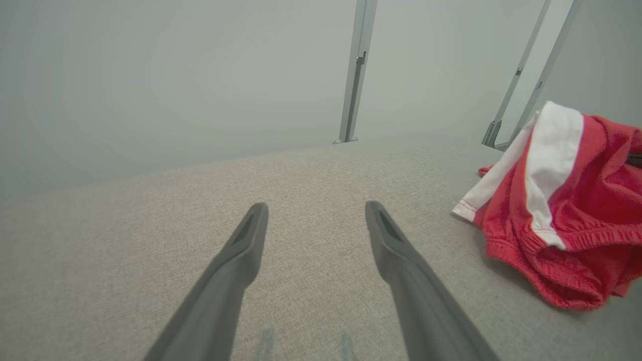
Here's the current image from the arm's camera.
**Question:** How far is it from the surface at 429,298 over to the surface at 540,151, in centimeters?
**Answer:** Straight line: 23.5 cm.

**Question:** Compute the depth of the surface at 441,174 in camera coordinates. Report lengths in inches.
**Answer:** Roughly 14.6 in from the viewpoint.

